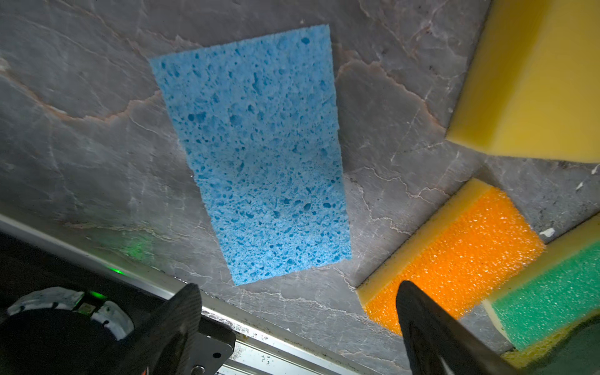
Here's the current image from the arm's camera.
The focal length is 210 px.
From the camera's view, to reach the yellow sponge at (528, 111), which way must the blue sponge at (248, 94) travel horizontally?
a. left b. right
b.
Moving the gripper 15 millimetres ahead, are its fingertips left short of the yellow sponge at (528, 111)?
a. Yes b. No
a.
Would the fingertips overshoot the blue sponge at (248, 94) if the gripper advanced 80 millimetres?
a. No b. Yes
b.
